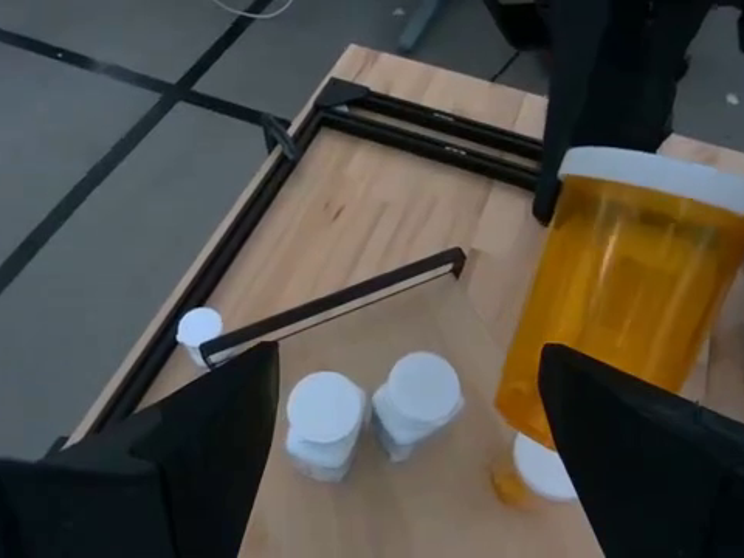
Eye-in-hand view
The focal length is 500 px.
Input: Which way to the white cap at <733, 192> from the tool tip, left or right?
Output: Right
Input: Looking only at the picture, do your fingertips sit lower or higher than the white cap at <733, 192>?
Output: Lower
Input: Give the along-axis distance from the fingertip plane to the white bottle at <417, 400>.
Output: 0.13 m
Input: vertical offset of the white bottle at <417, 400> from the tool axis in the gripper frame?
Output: 0.09 m down
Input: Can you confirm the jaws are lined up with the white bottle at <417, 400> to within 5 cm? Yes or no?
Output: No
